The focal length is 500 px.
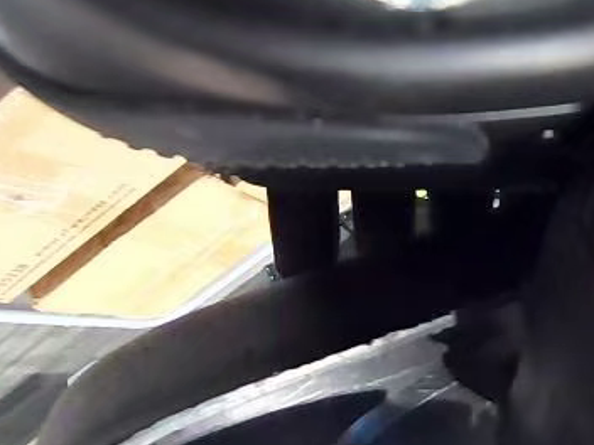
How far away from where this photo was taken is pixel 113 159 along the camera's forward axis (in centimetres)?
45.4

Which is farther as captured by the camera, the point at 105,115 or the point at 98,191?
the point at 98,191

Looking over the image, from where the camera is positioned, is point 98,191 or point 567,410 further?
point 98,191

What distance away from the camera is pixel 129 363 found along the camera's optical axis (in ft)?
0.293

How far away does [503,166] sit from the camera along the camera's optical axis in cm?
6.2

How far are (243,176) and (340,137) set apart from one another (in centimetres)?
2.3

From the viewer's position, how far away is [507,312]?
0.239 feet

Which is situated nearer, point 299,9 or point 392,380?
point 299,9

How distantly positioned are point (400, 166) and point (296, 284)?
0.031 metres

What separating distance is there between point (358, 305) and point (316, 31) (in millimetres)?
42

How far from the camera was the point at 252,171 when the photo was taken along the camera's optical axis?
0.079 metres

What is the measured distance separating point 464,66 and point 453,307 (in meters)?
0.037

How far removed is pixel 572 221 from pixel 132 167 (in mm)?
445

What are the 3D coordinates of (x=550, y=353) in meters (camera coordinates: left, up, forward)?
(-0.033, -0.017, 0.060)

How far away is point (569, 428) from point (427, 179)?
0.124ft

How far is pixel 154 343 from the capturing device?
0.297 feet

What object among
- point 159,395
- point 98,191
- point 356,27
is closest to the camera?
point 356,27

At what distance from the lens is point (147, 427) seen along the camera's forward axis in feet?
0.262

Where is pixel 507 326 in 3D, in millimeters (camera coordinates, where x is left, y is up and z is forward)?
(-33, -16, 75)

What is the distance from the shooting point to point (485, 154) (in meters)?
0.061

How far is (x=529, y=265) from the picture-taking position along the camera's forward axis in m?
0.073

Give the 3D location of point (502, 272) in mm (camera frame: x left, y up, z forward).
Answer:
(-32, -8, 76)

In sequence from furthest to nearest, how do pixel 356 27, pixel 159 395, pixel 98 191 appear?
pixel 98 191, pixel 159 395, pixel 356 27
